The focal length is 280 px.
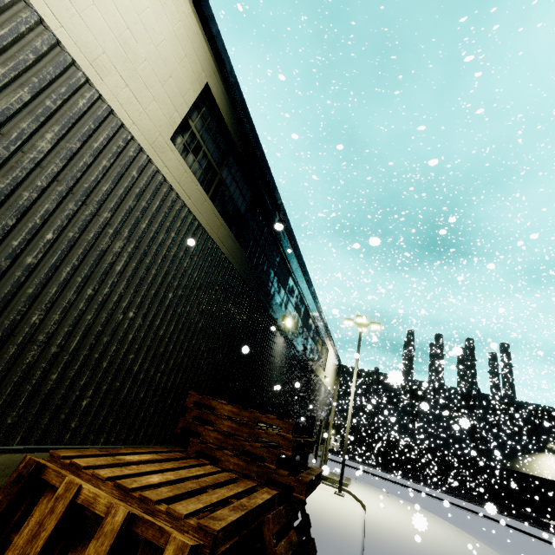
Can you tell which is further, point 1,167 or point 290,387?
point 290,387

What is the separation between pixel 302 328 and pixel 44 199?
34.2 feet

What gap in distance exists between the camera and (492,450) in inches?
1790

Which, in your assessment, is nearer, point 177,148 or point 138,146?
point 138,146

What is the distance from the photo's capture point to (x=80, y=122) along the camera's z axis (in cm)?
289

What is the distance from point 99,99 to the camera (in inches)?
120

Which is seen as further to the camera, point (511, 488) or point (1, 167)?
point (511, 488)

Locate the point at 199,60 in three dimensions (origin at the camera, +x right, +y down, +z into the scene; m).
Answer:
(-1.25, -3.50, 4.46)

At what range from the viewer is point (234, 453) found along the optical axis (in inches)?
166

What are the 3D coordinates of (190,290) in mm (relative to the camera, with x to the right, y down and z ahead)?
(-1493, 215, 4754)

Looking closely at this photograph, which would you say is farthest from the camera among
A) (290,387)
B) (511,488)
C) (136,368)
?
(511,488)

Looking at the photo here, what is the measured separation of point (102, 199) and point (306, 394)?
1248 cm

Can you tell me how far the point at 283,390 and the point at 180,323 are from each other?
6.52 meters

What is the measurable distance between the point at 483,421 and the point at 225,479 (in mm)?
61103

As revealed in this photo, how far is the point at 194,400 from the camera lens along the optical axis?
4793 millimetres

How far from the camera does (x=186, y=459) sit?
166 inches

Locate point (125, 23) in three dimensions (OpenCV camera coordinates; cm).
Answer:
(-178, -297, 325)

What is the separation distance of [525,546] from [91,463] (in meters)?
25.8

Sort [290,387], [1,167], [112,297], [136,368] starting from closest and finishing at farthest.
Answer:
[1,167], [112,297], [136,368], [290,387]

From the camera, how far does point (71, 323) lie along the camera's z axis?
9.82ft

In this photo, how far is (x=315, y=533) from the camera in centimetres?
849

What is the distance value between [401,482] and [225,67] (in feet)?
122

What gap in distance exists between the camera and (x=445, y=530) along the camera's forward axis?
13.3 meters
